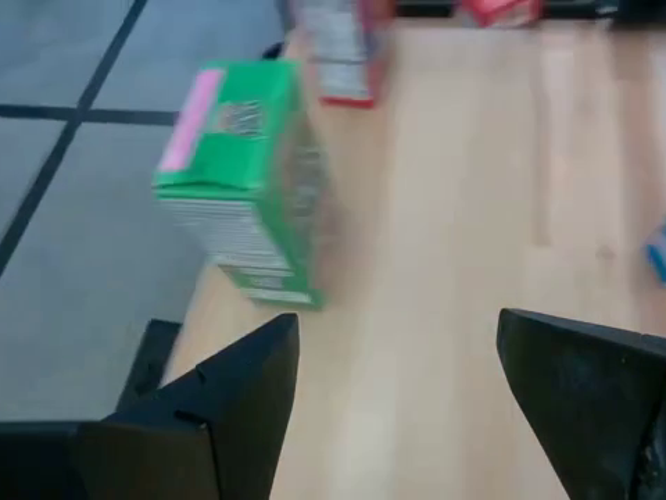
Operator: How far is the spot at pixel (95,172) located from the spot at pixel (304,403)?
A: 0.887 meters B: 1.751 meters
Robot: B
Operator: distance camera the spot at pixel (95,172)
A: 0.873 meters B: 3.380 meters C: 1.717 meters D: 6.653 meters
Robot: C
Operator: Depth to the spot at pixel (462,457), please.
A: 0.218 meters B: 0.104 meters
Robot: A
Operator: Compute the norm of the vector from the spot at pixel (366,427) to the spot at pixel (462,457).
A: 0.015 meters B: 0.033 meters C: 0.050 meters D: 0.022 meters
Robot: C
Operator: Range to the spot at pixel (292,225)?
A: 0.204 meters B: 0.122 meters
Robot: A
